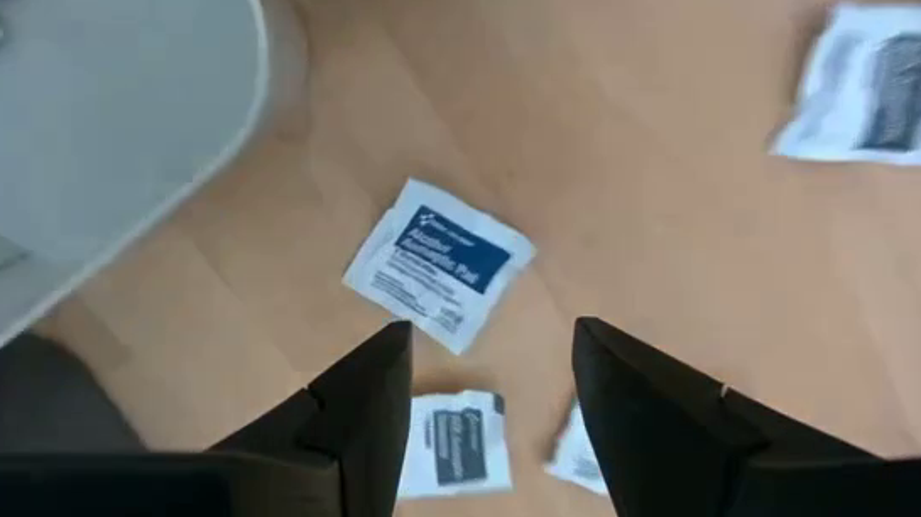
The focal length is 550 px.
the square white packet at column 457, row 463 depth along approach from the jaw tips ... 2.9in
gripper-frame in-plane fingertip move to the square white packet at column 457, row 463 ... 0.1in left; 3.9in down
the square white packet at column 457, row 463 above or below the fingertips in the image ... below
